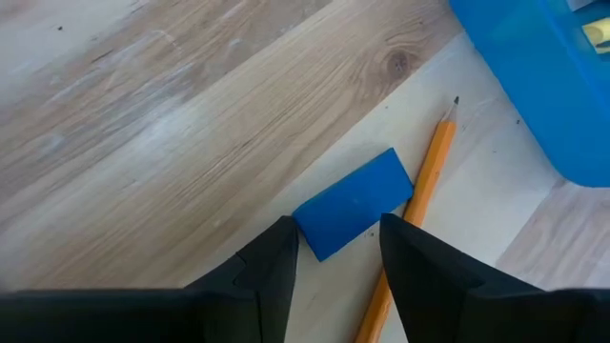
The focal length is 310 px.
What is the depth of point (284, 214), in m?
0.109
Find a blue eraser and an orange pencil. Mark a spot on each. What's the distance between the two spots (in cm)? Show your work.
Blue eraser: pixel (335, 215), depth ≈ 10.8 cm
Orange pencil: pixel (377, 310), depth ≈ 11.3 cm
Difference in the image plane ≈ 3.9 cm
Depth difference = 11.3 - 10.8 = 0.5 cm
Total distance = √(difference in the image plane² + depth difference²) = √(3.9² + 0.5²) = 3.9 cm
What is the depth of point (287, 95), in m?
0.112
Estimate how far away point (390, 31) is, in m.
0.127
